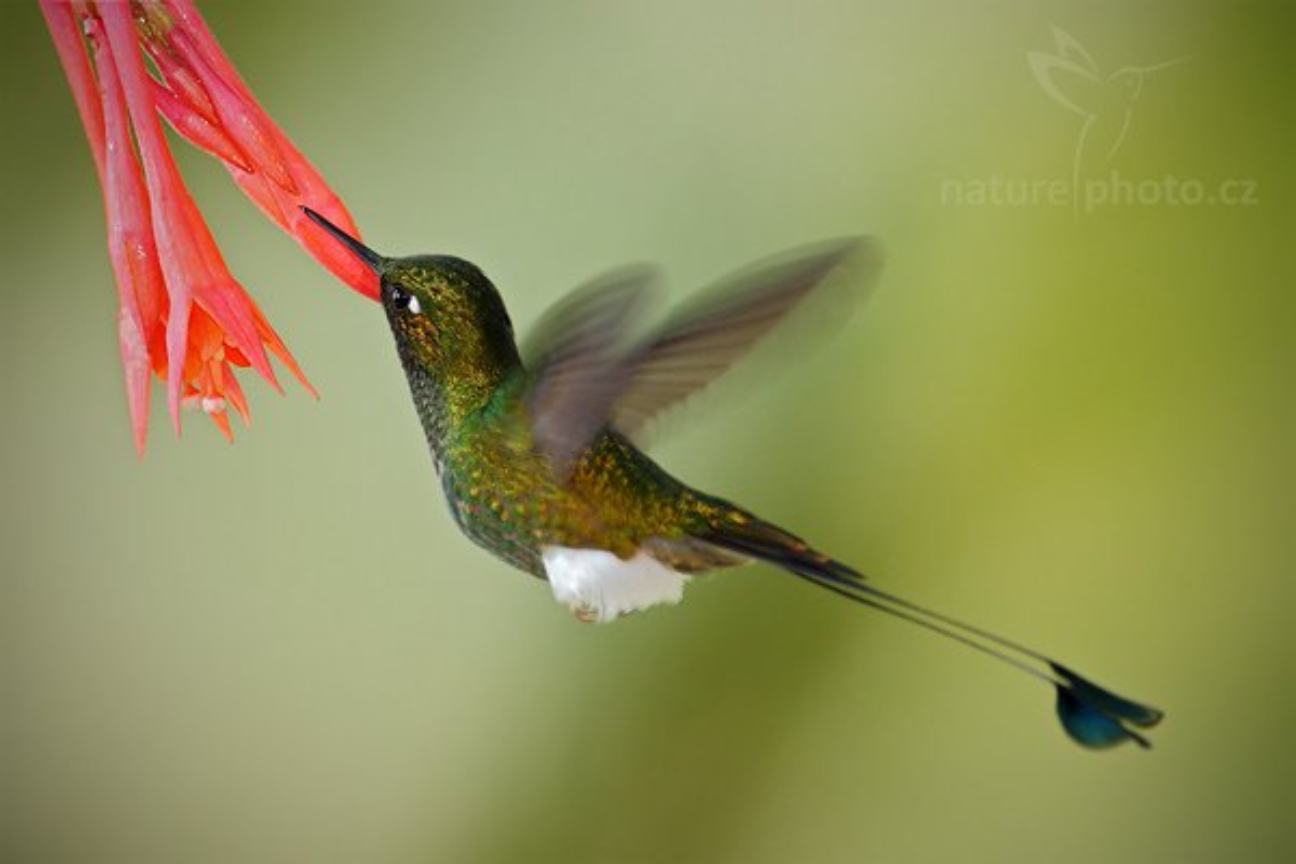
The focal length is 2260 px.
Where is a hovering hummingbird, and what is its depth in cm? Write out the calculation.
Position in the image: (590, 467)
Edges: (305, 208), (1148, 726)
Apparent span = sqrt((1148 - 305)**2 + (726 - 208)**2) = 989 px
Physical span ~ 12.2 cm
Depth = focal length * physical span / apparent span = 2260 * 12.2 / 989 = 27.9 cm
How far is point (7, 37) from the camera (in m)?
0.44
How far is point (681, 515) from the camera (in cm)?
29.9
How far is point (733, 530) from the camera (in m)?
0.29
